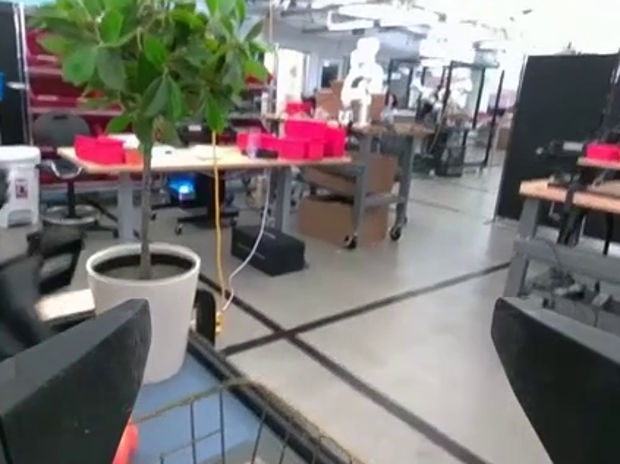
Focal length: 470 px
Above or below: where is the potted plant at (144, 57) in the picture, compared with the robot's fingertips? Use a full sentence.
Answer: In the picture, the potted plant at (144, 57) is above the robot's fingertips.
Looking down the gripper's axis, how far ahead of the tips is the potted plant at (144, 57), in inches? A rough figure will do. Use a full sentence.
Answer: Looking down the gripper's axis, the fingertips are behind the potted plant at (144, 57) by 14 inches.
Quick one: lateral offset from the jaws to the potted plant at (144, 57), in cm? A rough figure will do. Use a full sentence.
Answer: The horizontal offset in the image from the tool tip to the potted plant at (144, 57) is 13 centimetres to the left.
